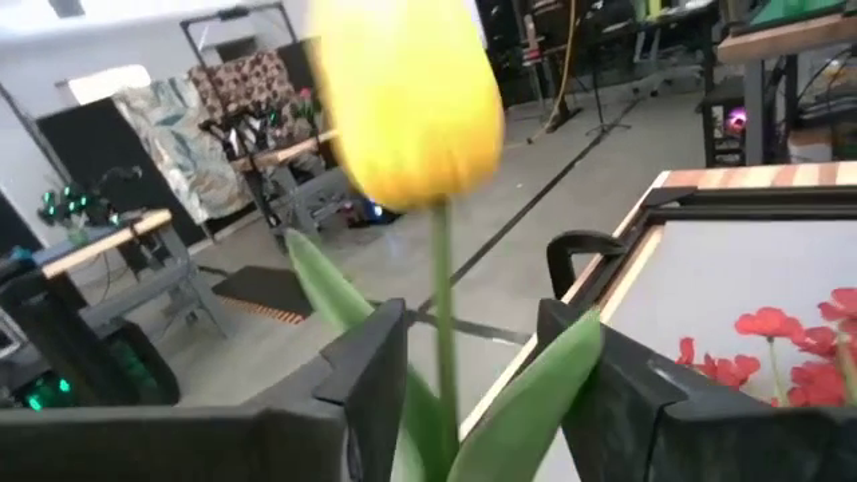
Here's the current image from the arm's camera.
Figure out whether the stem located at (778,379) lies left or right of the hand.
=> I'm going with right.
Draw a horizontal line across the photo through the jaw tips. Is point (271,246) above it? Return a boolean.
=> True.
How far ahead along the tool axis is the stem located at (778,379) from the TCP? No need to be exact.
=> 18 cm more.
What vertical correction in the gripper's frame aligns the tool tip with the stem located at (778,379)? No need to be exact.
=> Shift 15 cm down.
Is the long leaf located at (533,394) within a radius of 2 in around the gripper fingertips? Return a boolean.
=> true
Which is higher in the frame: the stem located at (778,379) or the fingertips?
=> The fingertips are higher in the frame.
